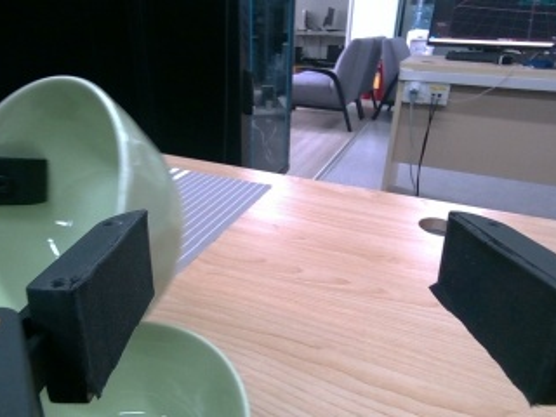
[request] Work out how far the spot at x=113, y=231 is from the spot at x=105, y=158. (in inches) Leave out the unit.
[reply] 5.1
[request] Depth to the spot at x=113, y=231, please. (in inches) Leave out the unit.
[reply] 3.1
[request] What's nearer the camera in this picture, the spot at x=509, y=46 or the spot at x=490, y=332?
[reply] spot at x=490, y=332
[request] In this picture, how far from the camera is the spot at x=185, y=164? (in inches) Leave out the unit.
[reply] 26.6
